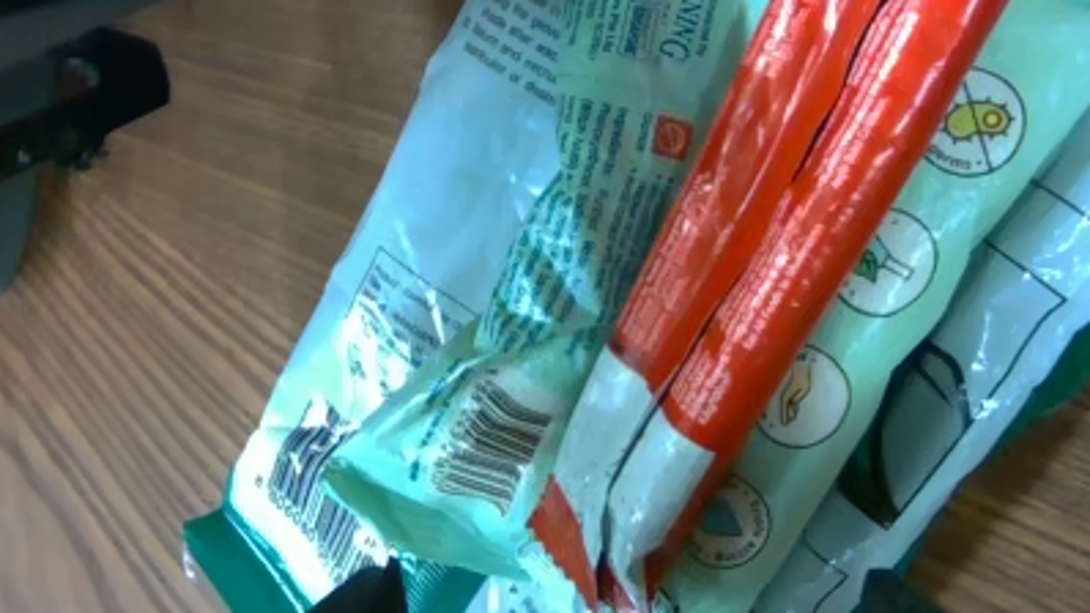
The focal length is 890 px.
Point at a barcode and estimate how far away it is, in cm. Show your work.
Position in the image: (502, 428)
Endpoints: (453, 430), (525, 465)
Size in the image = √((525 - 453)² + (465 - 430)²) = 80 px
True size ≈ 1.2 cm
Distance from the camera = focal length · true size / size in the image = 890 · 1.2 / 80 = 13.3 cm
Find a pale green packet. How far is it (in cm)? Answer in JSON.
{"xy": [1085, 4], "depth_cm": 10.4}
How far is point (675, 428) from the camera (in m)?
0.108
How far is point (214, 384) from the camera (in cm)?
24.7
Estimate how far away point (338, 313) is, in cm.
18.4
